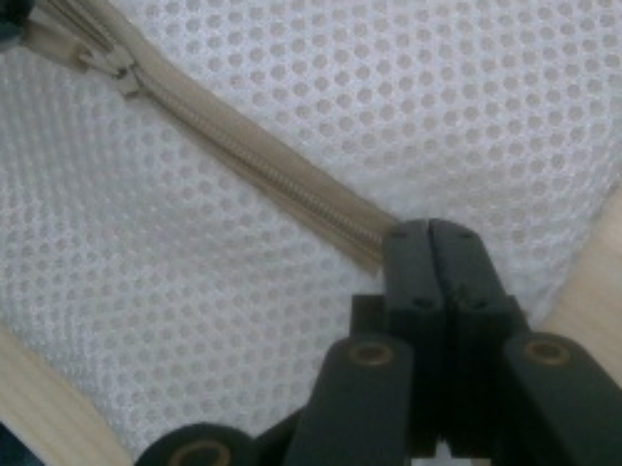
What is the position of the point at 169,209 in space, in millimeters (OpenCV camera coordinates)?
(-30, -5, 121)

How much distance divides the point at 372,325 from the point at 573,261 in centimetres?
5.1

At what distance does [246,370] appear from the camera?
0.364 ft

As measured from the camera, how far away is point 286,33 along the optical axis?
12.0 cm

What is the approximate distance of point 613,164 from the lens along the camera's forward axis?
0.099 meters

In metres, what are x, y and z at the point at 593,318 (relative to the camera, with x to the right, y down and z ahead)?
(0.057, 0.017, 0.103)

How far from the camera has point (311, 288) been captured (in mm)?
110

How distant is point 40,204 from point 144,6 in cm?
5.1

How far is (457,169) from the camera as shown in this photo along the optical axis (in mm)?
107

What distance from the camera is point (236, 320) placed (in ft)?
0.383

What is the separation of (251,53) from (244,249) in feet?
0.141

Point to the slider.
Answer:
[107,55]

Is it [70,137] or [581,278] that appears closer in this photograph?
[581,278]

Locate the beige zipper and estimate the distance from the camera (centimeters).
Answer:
[251, 162], 11.7 centimeters

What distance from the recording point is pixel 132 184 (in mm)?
124

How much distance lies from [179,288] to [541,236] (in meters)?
0.077

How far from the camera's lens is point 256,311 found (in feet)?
0.381
